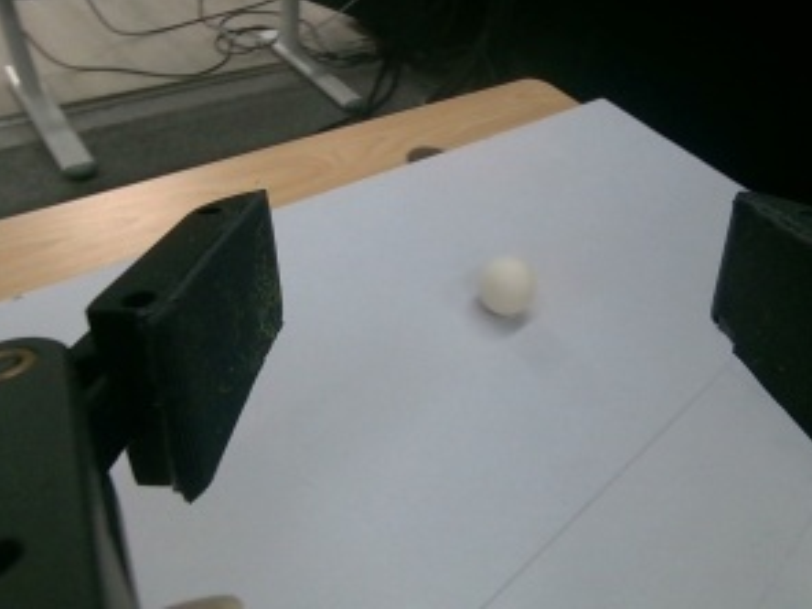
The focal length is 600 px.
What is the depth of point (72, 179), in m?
1.428
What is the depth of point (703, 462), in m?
0.363
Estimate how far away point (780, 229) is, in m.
0.090
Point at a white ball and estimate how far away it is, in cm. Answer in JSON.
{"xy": [506, 272], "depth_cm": 39.6}
